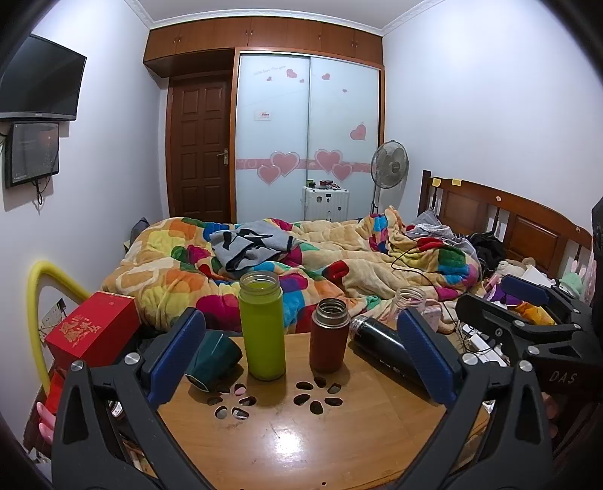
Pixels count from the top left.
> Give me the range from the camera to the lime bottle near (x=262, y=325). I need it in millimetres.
I'd say 300mm.
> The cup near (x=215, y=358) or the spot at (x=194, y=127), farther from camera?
That's the spot at (x=194, y=127).
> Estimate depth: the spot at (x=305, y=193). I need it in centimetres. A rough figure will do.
201cm, roughly.
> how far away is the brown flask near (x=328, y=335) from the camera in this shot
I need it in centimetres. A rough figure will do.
33cm, roughly.
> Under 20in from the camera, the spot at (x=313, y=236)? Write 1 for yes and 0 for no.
0
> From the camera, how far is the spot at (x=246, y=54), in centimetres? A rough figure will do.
Its depth is about 169cm.
